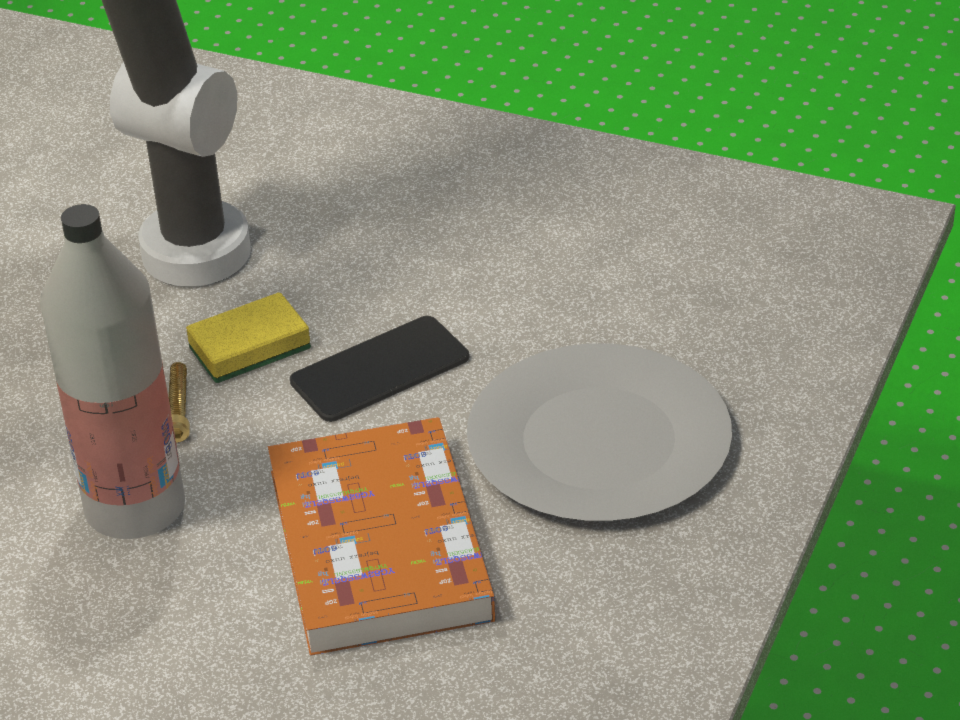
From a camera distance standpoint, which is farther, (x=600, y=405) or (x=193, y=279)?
(x=193, y=279)

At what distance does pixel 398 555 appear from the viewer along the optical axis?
1843 mm

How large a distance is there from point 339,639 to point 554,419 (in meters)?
0.32

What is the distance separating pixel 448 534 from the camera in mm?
1859

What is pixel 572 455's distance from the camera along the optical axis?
6.451ft

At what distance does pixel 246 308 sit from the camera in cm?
210.5

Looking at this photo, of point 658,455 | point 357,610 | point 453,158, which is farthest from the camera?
point 453,158

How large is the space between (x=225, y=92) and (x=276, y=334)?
0.23m

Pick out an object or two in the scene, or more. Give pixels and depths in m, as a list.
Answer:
- phone (378,368): 2.060 m
- bottle (111,383): 1.801 m

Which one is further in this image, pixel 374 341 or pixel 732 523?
pixel 374 341

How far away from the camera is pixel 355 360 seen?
207.0cm

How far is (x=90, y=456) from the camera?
185.7 centimetres

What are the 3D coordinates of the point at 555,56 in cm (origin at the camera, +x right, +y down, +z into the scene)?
(12.5, -50.4, 371.5)

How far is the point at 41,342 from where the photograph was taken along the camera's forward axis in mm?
2120

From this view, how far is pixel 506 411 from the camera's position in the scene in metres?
2.00

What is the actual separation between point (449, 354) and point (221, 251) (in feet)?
0.85

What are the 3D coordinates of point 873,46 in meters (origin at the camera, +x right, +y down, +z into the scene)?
(0.651, -0.519, 3.702)

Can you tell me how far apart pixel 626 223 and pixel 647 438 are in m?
0.32
